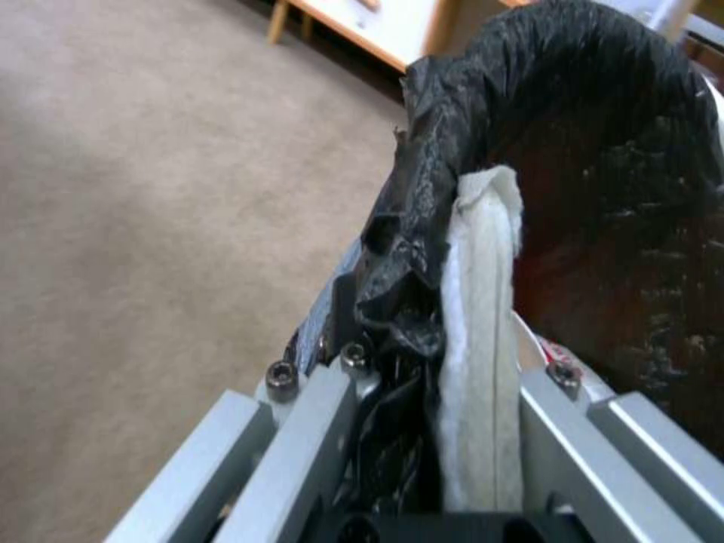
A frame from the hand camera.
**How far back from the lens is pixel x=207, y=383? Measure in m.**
Depth: 0.509 m.

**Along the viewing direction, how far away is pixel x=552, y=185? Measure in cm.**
About 18.0 cm from the camera.

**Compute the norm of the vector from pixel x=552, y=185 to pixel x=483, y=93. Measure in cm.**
9.1 cm or so.

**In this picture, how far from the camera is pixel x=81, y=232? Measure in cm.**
The depth is 58.7 cm.

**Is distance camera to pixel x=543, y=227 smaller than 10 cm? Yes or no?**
no

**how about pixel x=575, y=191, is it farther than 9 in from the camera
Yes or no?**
no

